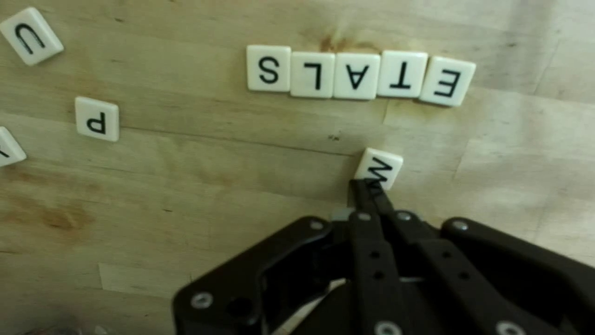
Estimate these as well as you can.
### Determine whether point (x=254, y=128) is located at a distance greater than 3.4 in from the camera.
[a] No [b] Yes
[b]

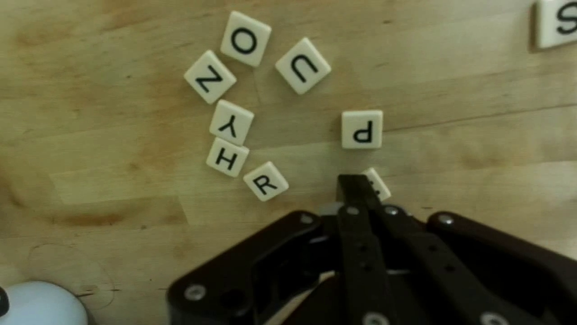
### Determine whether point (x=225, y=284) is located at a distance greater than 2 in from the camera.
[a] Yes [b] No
[a]

